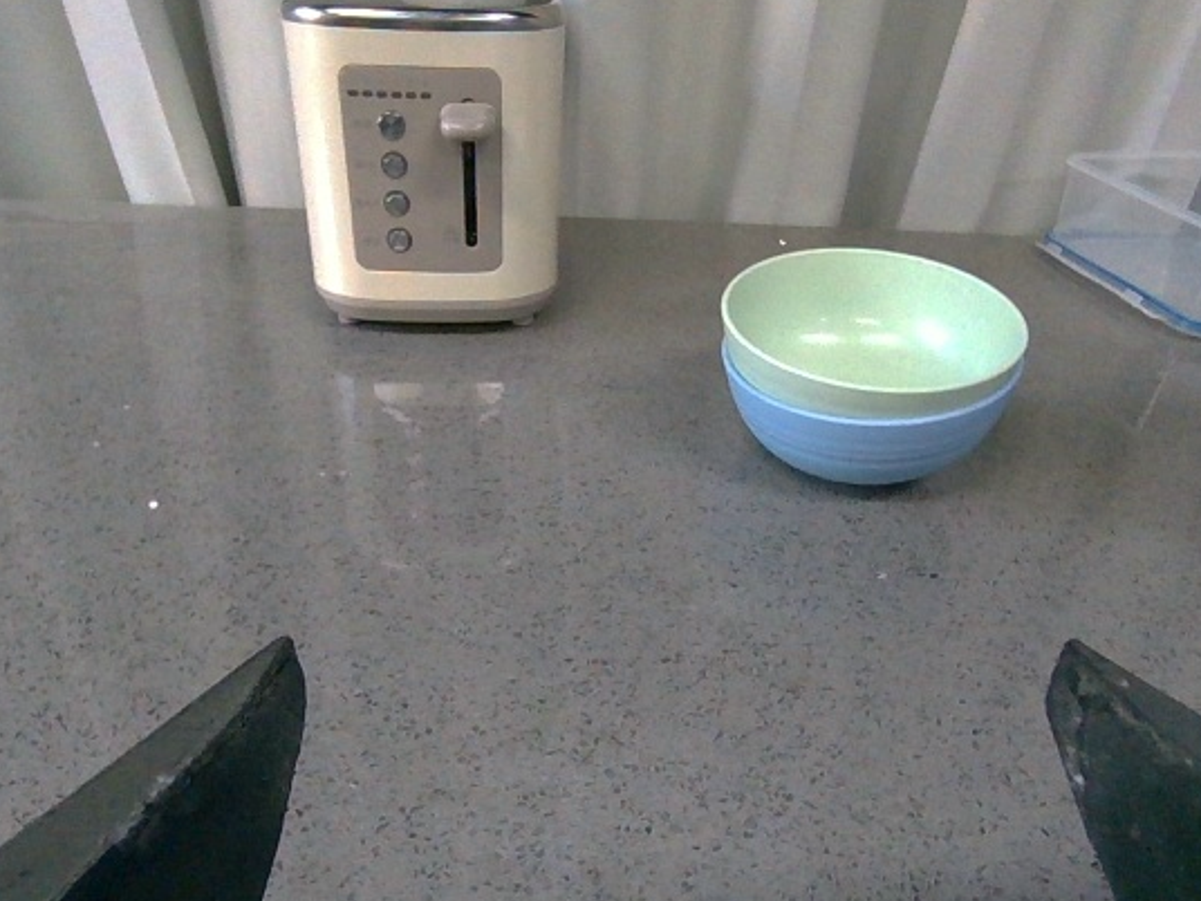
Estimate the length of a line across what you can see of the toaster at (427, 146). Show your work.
Real size ≈ 14.4 cm
Edge pixels: (299, 146), (559, 146)
Size in pixels = 559 - 299 = 260 px
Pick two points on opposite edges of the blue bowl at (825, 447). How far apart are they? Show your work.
Real size ≈ 11.1 cm
Edge pixels: (739, 413), (992, 427)
Size in pixels = √((992 - 739)² + (427 - 413)²) = 253 px
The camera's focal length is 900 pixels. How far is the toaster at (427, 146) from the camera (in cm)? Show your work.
Distance = focal length × real size / size in pixels = 900 × 14.4 / 260 = 49.8 cm
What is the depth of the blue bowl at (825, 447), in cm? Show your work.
Distance = focal length × real size / size in pixels = 900 × 11.1 / 253 = 39.5 cm
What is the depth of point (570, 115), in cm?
72.1
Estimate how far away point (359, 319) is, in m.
0.546
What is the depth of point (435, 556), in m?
0.368
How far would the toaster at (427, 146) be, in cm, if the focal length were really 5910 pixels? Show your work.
Distance = focal length × real size / size in pixels = 5910 × 14.4 / 260 = 327.3 cm
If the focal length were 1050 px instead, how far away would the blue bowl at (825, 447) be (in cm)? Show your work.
Distance = focal length × real size / size in pixels = 1050 × 11.1 / 253 = 46.1 cm
